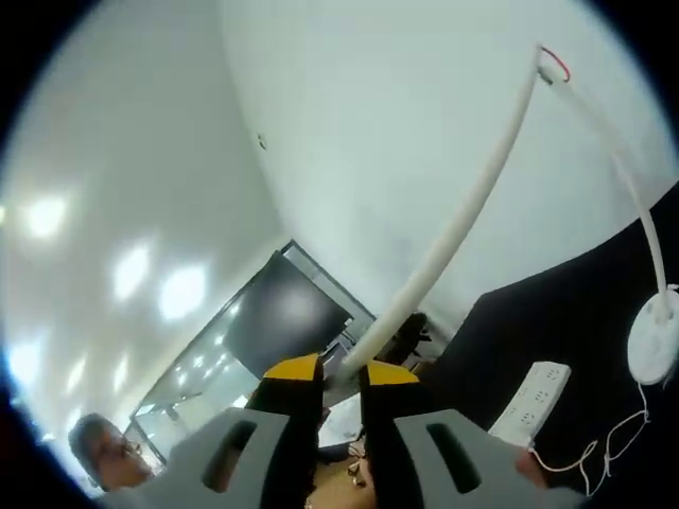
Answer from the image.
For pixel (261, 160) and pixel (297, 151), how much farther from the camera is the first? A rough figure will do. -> 532 mm.
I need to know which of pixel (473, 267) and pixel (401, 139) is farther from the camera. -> Pixel (473, 267).
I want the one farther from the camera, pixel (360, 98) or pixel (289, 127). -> Pixel (289, 127).
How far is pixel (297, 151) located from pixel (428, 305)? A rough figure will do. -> 1248 mm.
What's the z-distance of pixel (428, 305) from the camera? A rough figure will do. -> 1372 mm.
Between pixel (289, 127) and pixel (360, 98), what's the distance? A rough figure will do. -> 581 mm.
